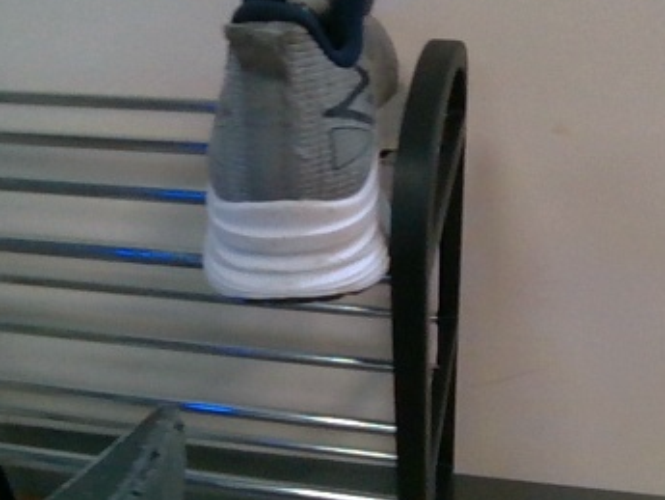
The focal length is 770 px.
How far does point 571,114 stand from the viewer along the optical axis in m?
0.523

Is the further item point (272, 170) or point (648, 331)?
point (648, 331)

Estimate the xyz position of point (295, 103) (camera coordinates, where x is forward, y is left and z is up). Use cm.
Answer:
(28.8, 1.3, 5.4)

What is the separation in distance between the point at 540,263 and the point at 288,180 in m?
0.346

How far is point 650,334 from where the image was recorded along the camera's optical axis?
2.021 ft

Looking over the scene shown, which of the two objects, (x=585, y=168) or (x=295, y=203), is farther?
(x=585, y=168)

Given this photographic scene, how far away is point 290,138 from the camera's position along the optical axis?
0.966 ft

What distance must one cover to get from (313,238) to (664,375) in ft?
1.483

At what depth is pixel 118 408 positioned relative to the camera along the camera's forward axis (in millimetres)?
777

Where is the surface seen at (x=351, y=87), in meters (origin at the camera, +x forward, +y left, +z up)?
(0.295, -0.008, 0.062)

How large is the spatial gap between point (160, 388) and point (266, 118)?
506 mm

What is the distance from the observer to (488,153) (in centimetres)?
54.9

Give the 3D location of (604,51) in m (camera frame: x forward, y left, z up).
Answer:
(0.496, -0.180, 0.132)

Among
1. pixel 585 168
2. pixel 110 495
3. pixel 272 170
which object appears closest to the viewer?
pixel 110 495

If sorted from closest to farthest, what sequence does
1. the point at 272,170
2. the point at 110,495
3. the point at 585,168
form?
the point at 110,495
the point at 272,170
the point at 585,168

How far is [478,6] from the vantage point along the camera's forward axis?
1.624ft

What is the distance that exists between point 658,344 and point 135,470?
61.2cm

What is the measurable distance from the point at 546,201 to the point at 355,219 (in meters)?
0.297

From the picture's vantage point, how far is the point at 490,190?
56.6cm

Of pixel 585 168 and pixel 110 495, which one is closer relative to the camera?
pixel 110 495

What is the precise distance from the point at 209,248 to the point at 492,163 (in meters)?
0.275

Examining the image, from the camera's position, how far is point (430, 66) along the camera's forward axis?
1.236ft

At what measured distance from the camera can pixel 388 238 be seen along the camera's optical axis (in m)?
0.325
